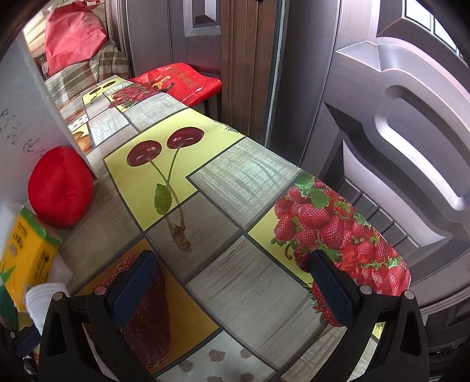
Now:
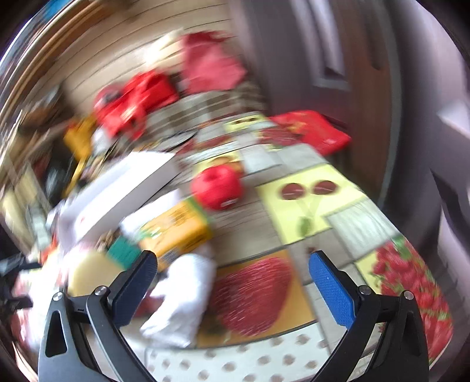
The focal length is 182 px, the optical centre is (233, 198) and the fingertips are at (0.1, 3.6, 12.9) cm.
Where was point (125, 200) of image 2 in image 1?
out of view
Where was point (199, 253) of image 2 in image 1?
[54, 277]
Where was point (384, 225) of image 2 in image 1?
[276, 166]
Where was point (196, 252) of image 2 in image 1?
[50, 279]
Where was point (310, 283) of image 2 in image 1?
[191, 278]
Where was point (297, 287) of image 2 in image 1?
[179, 287]
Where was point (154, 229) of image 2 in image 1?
[6, 268]
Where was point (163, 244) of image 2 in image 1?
[18, 282]
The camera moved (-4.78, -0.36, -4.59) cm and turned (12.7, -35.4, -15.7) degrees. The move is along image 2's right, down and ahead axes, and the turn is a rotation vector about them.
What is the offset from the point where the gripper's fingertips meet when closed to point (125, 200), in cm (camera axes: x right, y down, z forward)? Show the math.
Match in image 1: out of view, so can't triangulate
Depth ≈ 27.6 cm
Right of the camera ≈ -18.7 cm
Down from the camera ≈ 0.3 cm
Offset = (right, down, depth) − fingertips = (-18.7, 0.3, 27.6) − (0.1, 3.6, 12.9) = (-18.8, -3.3, 14.7) cm
Would the fingertips close on that exact spot? no
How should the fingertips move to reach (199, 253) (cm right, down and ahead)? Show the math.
Match in image 1: (54, 277)
Lens distortion: too large to triangulate
Depth ≈ 17.4 cm
Right of the camera ≈ -3.3 cm
Down from the camera ≈ 5.5 cm
Offset = (right, down, depth) − fingertips = (-3.3, 5.5, 17.4) − (0.1, 3.6, 12.9) = (-3.4, 1.9, 4.5) cm
Would the fingertips close on that exact spot? no
